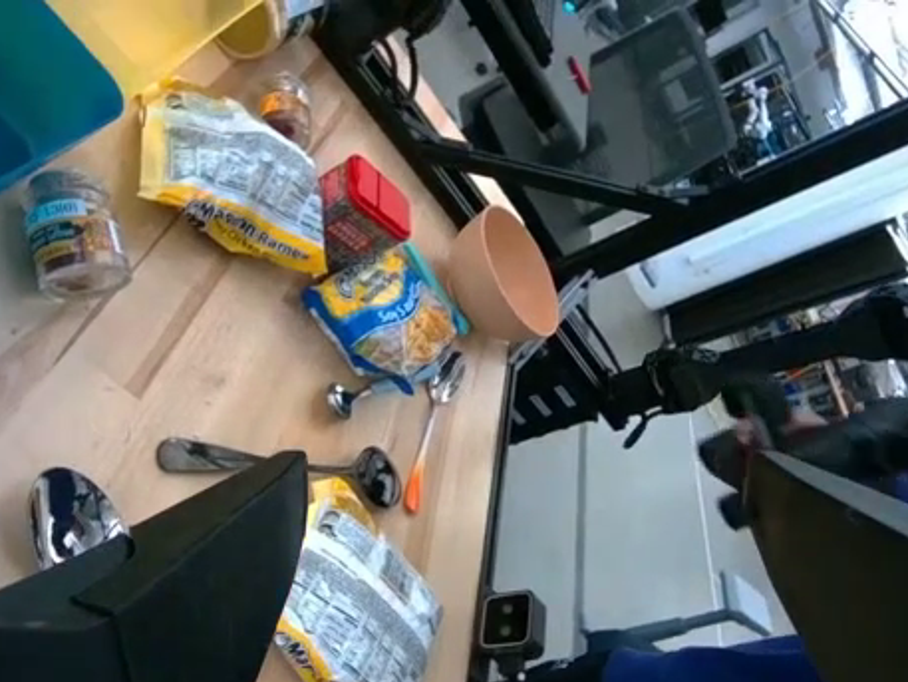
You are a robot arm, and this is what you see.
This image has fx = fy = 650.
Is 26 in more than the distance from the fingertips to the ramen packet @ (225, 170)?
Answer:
yes
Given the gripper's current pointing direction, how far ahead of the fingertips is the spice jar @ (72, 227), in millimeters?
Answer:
215 mm
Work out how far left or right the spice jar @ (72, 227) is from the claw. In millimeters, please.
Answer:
left: 204 mm
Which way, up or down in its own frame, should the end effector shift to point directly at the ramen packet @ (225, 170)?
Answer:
up
